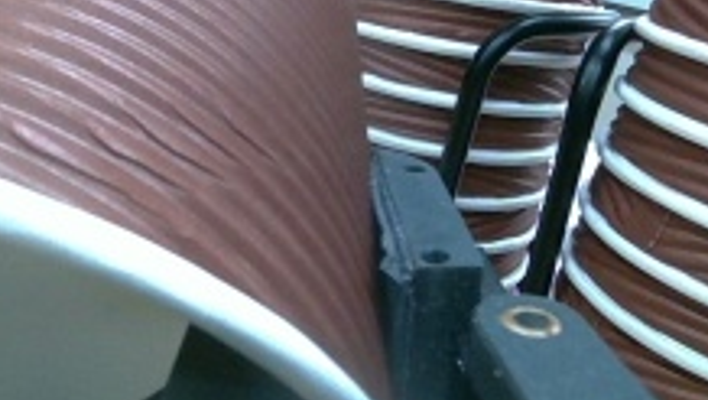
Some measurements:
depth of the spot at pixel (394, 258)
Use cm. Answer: Around 8.3 cm
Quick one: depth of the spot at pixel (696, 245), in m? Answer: Around 0.146 m
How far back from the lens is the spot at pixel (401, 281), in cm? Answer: Around 7.9 cm
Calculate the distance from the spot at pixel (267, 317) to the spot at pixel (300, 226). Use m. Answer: Around 0.014 m
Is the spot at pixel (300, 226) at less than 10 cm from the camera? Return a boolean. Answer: True
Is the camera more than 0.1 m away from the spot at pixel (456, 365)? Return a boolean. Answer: False
